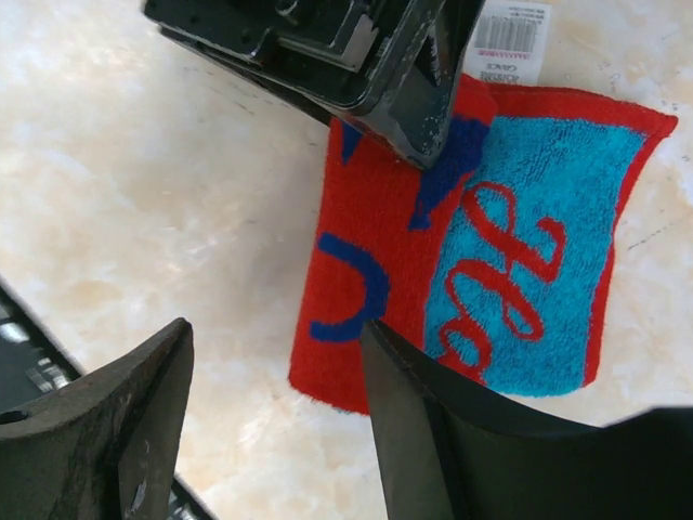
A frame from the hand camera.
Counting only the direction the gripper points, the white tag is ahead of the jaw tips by 10.8 centimetres.
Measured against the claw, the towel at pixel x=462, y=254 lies right.
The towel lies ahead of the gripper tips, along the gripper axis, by 4.2 centimetres.
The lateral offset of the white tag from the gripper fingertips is 9.1 centimetres right.
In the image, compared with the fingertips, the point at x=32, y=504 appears lower.
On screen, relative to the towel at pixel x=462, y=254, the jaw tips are lower.
